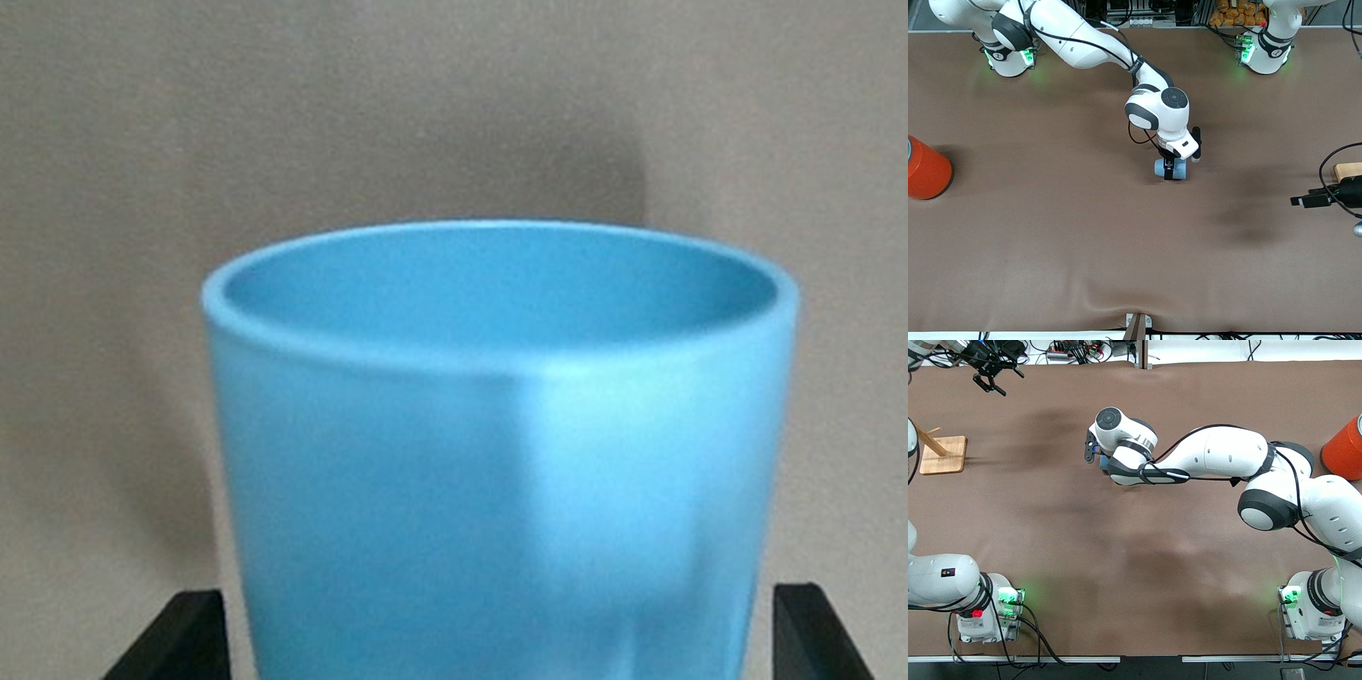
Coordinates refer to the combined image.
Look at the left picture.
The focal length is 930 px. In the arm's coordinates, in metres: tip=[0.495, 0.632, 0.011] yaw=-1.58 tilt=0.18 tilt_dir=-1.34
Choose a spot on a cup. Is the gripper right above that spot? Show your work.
Cup: at (499, 506)
Where the gripper would land: (502, 606)
Error right in the image ≈ -0.006 m
Error up in the image ≈ 0.038 m
Image right, in the arm's axes = (cos(yaw), sin(yaw)) = (cos(-1.58), sin(-1.58)) = (-0.009, -1.000)
Image up, in the arm's axes = (-sin(yaw), cos(yaw)) = (1.000, -0.009)
Move = error right * image right + error up * image up = -0.006 * (-0.009, -1.000) + 0.038 * (1.000, -0.009) = (0.038, 0.006) m
New position = tip + move = (0.495, 0.632) + (0.038, 0.006) = (0.533, 0.638) m
Length of the move = sqrt(0.038^2 + 0.006^2) = 0.038 m
Lined up (within 0.02 m)? 0.038 >= 0.02, so no
